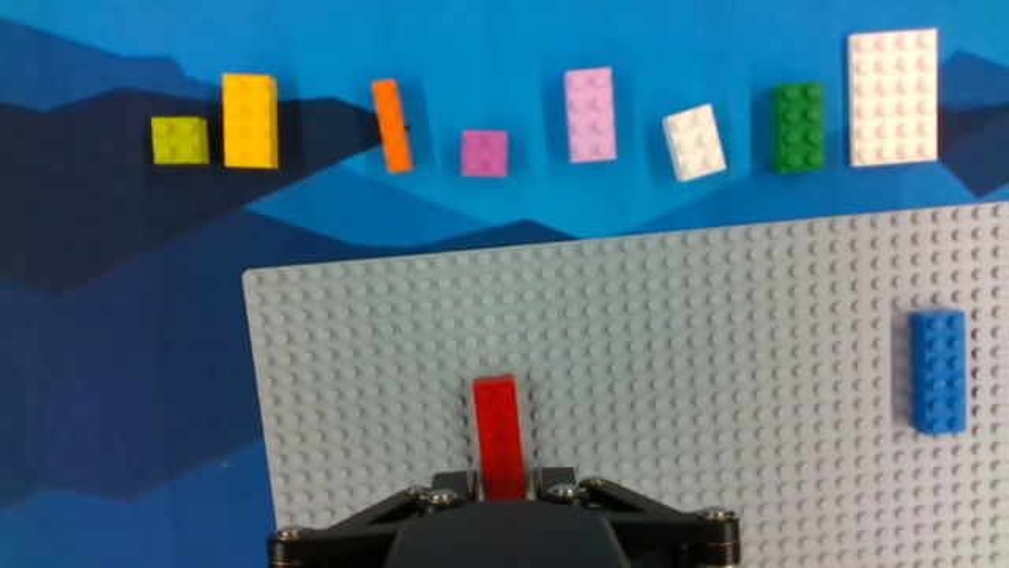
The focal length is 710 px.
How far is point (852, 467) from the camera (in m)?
0.289
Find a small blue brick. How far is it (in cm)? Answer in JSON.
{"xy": [937, 325], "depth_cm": 27.1}
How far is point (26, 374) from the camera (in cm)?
27.7
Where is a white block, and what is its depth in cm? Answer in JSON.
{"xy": [891, 56], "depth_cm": 26.6}
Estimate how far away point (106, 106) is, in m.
0.264
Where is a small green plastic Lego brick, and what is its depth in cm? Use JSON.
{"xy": [796, 100], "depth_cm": 26.1}
